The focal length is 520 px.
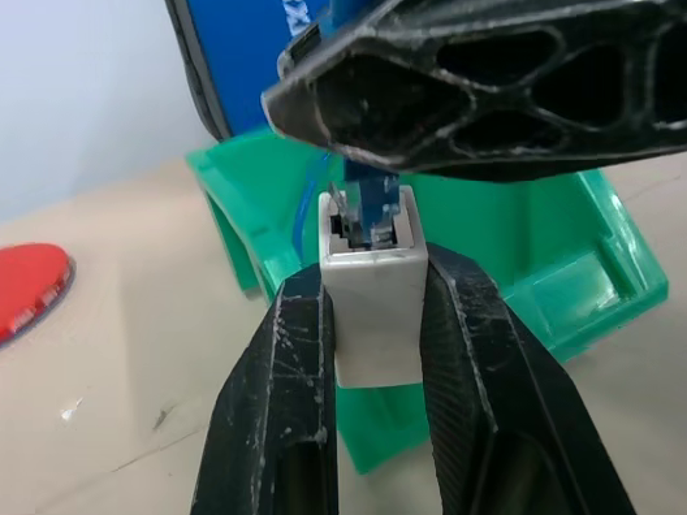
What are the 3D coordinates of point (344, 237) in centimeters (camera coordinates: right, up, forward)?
(0.0, 0.4, 8.8)

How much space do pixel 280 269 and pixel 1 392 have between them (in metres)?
0.20

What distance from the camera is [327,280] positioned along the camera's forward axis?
0.08 metres

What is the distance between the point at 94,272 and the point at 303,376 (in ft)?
1.11

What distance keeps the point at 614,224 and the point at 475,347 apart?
0.12 m

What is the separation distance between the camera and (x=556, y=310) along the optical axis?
0.16 m

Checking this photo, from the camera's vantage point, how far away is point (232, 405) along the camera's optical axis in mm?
62

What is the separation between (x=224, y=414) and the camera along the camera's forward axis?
0.06 m

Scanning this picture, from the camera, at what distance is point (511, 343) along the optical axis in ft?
0.22

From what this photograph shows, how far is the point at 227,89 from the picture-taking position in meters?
0.38

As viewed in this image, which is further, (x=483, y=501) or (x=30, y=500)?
(x=30, y=500)

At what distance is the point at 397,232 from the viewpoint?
0.288 feet

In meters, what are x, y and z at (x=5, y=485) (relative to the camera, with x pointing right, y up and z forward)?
(-0.132, -0.090, 0.197)

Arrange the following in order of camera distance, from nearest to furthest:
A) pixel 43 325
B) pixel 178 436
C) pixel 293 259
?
pixel 293 259 → pixel 178 436 → pixel 43 325

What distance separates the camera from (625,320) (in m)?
0.16

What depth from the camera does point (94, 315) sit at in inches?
11.85

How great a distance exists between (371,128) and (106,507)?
17.9 centimetres

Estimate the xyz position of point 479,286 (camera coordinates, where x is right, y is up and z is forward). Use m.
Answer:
(0.020, -0.004, 0.075)

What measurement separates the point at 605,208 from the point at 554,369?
11.7cm

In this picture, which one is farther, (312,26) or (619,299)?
(619,299)

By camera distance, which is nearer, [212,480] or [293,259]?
[212,480]

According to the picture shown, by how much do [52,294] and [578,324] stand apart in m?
0.30

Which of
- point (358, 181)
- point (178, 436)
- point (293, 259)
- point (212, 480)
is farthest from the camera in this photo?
point (178, 436)
